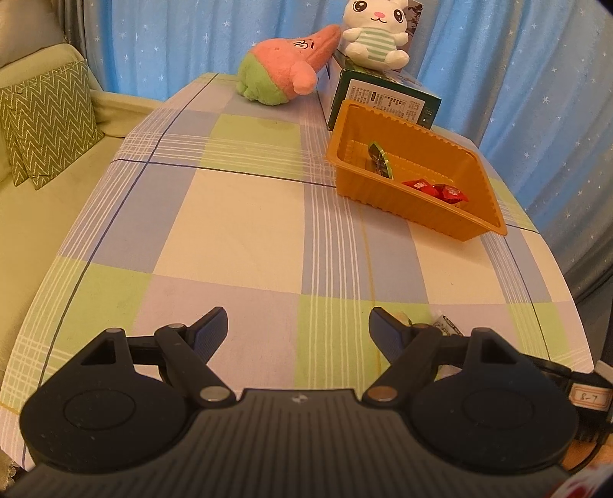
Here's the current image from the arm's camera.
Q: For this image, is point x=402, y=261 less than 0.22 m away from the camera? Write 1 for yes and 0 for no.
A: 0
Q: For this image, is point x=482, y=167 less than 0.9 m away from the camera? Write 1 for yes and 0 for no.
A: 1
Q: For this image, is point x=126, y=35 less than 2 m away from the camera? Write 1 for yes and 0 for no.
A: 1
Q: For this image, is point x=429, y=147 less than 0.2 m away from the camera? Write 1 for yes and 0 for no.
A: 0
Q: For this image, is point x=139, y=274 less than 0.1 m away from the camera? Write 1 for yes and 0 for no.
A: 0
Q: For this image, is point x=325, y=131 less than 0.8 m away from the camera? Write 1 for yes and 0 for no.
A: 1
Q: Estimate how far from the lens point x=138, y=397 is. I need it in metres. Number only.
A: 0.052
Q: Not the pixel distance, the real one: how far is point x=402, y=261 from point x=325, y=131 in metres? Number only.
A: 0.296
